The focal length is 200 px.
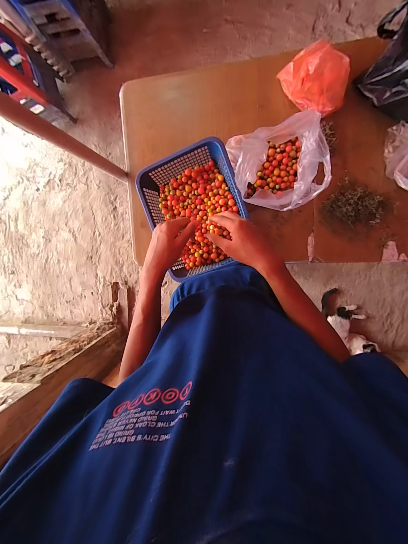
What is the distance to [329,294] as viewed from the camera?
52.45 inches

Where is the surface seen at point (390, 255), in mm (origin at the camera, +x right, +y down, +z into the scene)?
(558, -50, 588)

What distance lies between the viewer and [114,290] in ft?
5.028

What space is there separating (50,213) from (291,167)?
178.7 cm

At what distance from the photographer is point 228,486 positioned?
129 mm

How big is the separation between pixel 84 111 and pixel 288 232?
5.884 feet

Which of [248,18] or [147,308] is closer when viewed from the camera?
[147,308]

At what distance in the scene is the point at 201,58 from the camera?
1.328 m

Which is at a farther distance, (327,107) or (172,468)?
(327,107)

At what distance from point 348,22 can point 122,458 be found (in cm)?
214.1

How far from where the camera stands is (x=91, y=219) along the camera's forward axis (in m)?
1.522

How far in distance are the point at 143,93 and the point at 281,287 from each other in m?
0.753

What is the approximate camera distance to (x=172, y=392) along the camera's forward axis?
0.655 ft

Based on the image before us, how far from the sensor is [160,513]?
11.9 centimetres

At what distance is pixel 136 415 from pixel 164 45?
209.1 centimetres

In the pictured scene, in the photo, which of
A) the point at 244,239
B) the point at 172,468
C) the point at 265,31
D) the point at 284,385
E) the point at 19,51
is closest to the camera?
the point at 172,468

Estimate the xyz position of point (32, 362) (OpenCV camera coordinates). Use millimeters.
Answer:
(-852, 447, 973)

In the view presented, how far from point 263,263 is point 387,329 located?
5.048 feet

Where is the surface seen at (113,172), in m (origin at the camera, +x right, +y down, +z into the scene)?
(-0.296, -0.324, 0.640)

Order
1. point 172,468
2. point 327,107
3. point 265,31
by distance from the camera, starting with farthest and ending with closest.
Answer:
1. point 265,31
2. point 327,107
3. point 172,468

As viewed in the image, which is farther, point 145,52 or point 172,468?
point 145,52

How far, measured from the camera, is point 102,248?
1519mm

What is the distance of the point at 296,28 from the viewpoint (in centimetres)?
120.9
